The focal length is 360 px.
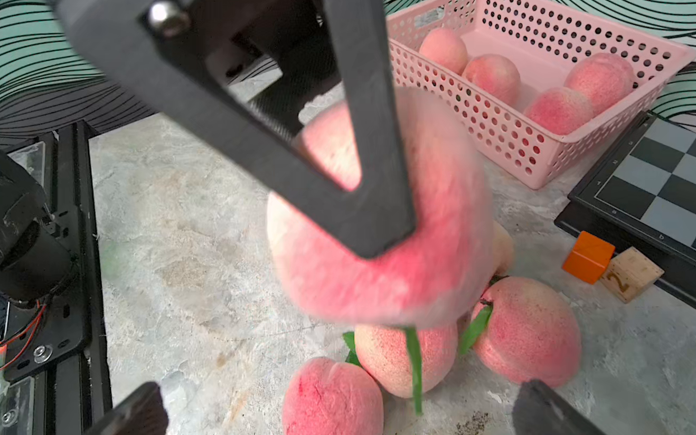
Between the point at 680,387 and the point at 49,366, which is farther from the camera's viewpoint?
the point at 49,366

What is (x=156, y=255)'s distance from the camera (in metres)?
0.40

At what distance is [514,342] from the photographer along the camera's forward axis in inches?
10.36

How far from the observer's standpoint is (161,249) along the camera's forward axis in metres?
0.41

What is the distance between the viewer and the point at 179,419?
0.30 m

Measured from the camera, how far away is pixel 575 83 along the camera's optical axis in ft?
1.51

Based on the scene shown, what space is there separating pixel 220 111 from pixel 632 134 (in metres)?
0.49

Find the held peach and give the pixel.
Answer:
[436, 257]

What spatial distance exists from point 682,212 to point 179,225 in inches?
20.66

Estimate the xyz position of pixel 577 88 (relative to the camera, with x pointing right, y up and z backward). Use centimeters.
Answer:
(29.1, 15.4, -45.6)

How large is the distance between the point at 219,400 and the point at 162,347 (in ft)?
0.26

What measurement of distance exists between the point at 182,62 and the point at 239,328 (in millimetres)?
311

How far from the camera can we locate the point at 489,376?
1.011 feet

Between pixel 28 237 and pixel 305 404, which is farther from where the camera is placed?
pixel 28 237

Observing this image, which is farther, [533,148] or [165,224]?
[165,224]

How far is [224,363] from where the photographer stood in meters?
0.33

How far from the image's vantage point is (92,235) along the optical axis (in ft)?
1.39

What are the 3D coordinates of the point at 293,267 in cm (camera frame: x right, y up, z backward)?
(-1.5, -1.3, -9.9)
